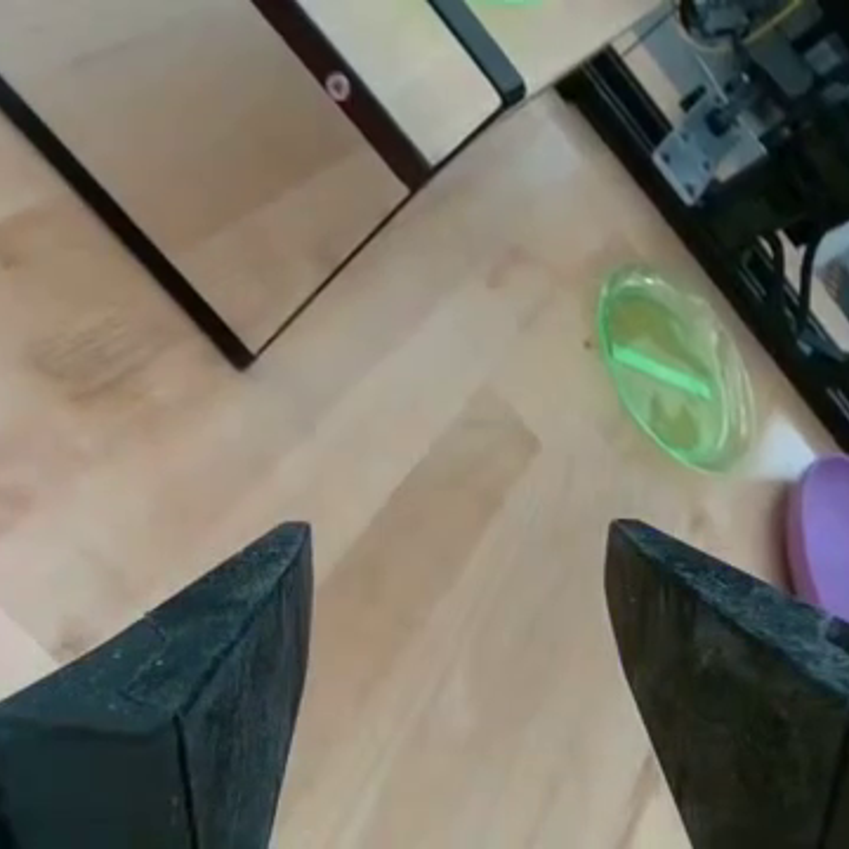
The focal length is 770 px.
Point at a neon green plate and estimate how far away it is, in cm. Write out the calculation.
Position in the image: (670, 357)
Endpoints: (625, 266), (725, 467)
Span in pixels = √((725 - 625)² + (467 - 266)²) = 225 px
True span ≈ 15.3 cm
Distance = focal length × true span / span in pixels = 770 × 15.3 / 225 = 52.4 cm
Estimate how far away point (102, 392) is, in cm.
28.7
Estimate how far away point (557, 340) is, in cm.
46.1
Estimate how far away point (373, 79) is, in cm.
20.6
